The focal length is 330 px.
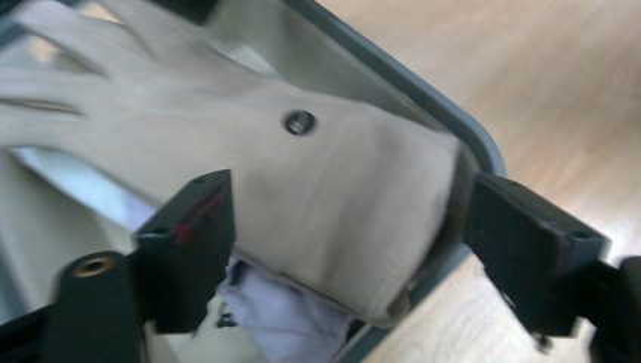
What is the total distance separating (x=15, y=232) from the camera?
6.18 inches

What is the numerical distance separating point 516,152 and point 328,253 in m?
0.163

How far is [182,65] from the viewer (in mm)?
167

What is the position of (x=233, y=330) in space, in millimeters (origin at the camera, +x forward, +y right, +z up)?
(189, -51, -86)

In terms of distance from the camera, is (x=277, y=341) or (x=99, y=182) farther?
(x=99, y=182)

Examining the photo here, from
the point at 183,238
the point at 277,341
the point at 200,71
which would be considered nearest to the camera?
the point at 183,238

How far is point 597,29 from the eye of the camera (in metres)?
0.250

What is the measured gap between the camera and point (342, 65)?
0.185 metres

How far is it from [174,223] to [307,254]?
7.0 cm

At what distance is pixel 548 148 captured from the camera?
217 millimetres

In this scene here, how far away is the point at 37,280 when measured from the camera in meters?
0.147

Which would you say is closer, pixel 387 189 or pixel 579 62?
pixel 387 189

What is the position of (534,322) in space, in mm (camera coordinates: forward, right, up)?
(71, 47, -31)

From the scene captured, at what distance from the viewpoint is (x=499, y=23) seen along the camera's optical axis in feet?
0.860

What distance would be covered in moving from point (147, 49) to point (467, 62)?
220mm

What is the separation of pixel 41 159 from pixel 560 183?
30.4 centimetres

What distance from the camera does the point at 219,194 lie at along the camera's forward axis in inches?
3.38

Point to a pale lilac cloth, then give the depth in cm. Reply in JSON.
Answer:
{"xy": [283, 321], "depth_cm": 13.4}
